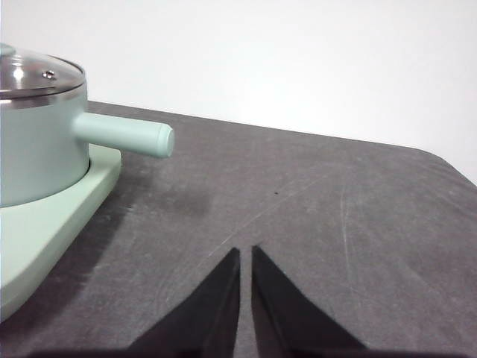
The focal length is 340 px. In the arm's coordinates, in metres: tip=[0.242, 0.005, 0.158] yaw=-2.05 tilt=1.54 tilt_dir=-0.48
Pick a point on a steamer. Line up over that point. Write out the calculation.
Steamer: pixel (33, 145)
Where the gripper would land: below the picture
Offset right in the picture ≈ -0.164 m
Offset up in the picture ≈ 0.154 m
Picture right, in the arm's axes = (cos(yaw), sin(yaw)) = (cos(-2.05), sin(-2.05)) = (-0.461, -0.887)
Picture up, in the arm's axes = (-sin(yaw), cos(yaw)) = (0.887, -0.461)
Move = offset right × picture right + offset up × picture up = -0.164 × (-0.461, -0.887) + 0.154 × (0.887, -0.461) = (0.212, 0.074) m
New position = tip + move = (0.242, 0.005) + (0.212, 0.074) = (0.454, 0.079) m
Length of the move = √(0.212² + 0.074²) = 0.225 m
Already lined up (within 0.02 m)? 0.225 ≥ 0.02, so no
